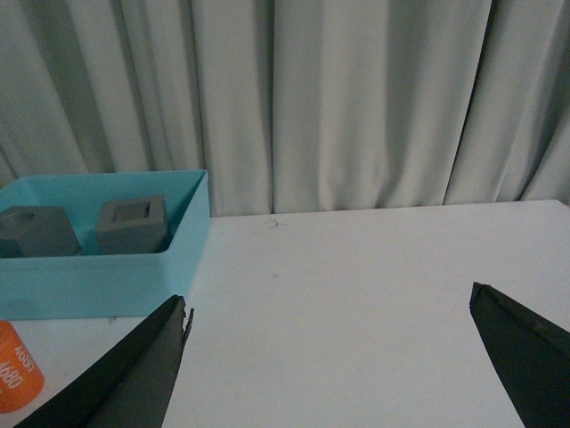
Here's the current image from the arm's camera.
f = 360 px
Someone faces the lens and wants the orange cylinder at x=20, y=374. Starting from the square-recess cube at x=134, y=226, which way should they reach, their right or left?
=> right
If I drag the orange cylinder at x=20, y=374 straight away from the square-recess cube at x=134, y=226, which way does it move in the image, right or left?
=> left
